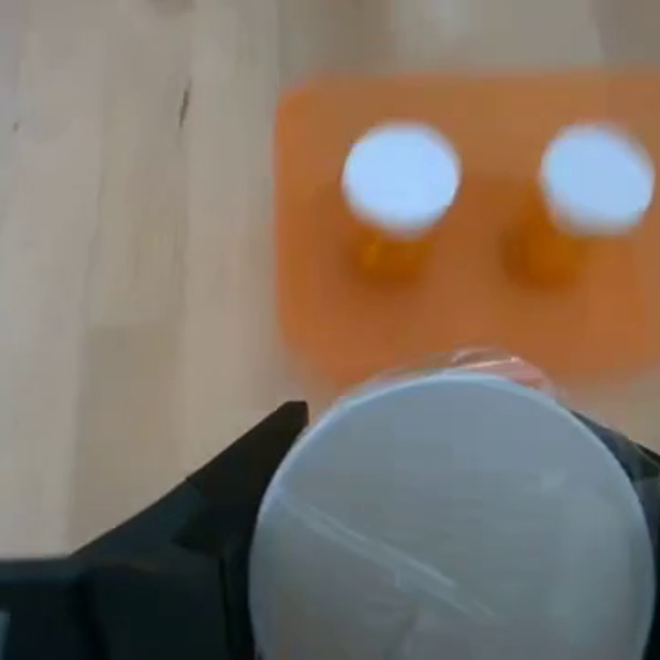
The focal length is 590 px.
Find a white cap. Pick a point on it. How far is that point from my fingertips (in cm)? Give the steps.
Where the fingertips would meet: at (423, 430), depth ≈ 10.9 cm
White cap: at (398, 180), depth ≈ 22.5 cm
Forward = object depth − fingertip depth = 22.5 − 10.9 = 11.6 cm
Right of the fingertips ≈ 0.2 cm
Down from the fingertips ≈ -7.5 cm
Total distance = √(forward² + right² + down²) = √(11.6² + 0.2² + (-7.5)²) = 13.8 cm
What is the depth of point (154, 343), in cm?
27.0
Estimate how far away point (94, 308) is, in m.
0.28
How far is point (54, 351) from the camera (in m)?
0.27
